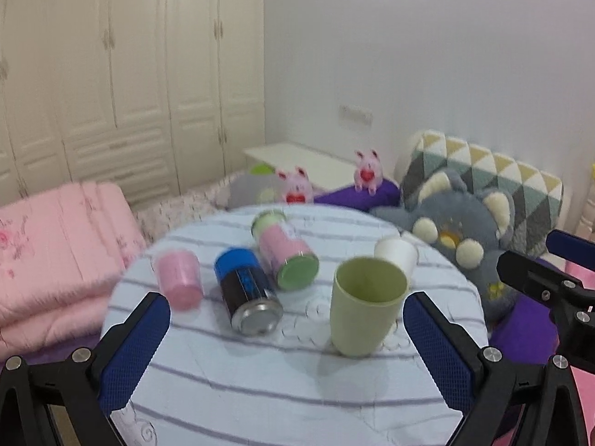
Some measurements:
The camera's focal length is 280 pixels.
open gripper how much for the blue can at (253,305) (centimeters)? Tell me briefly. Close to 6.1 cm.
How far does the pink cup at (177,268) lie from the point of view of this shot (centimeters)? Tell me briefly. 35.4 cm or so.
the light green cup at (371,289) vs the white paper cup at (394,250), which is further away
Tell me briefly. The white paper cup, I'd say.
